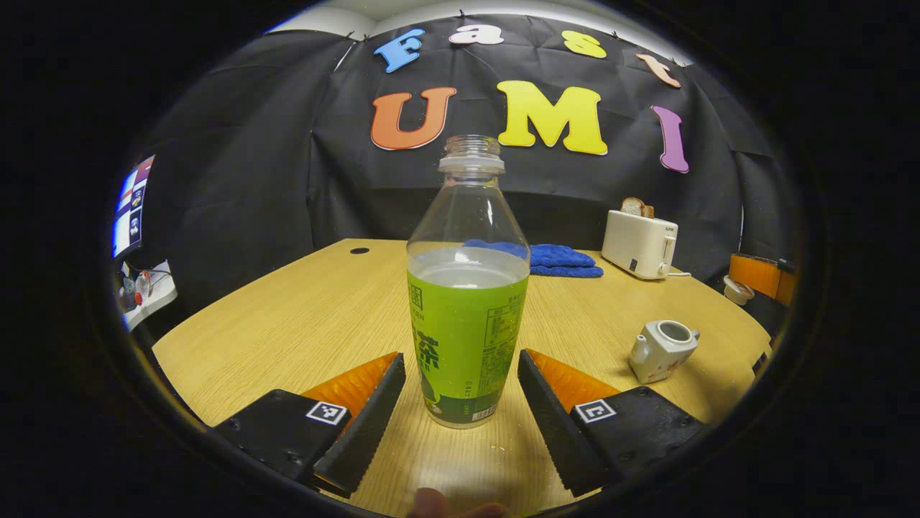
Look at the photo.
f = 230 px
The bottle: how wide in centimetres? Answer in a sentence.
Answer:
I'd estimate 5.5 cm.
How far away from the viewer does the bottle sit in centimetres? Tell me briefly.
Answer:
9.5 cm or so.
